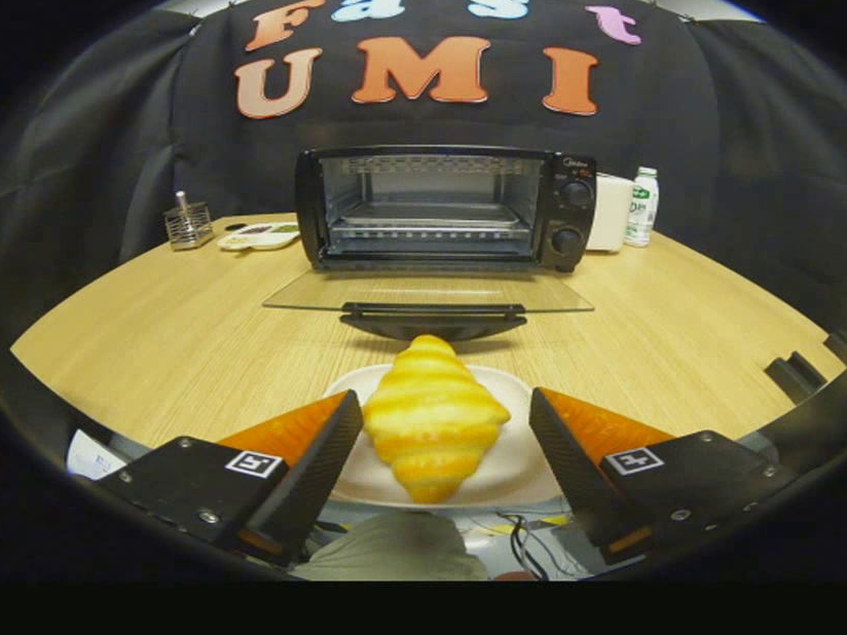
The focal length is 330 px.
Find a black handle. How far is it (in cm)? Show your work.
Pixel: (433, 319)
Edge pixels: (339, 321), (524, 323)
Span in pixels = √((524 - 339)² + (323 - 321)²) = 185 px
Physical span ≈ 15.1 cm
Depth = focal length × physical span / span in pixels = 330 × 15.1 / 185 = 26.9 cm
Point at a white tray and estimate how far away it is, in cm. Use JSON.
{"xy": [260, 235], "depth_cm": 58.0}
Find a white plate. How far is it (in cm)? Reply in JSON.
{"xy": [522, 475], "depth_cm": 14.5}
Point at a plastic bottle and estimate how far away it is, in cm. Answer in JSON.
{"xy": [641, 206], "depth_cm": 53.0}
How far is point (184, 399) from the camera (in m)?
0.177
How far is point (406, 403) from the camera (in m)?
0.161
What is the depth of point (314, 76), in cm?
72.5
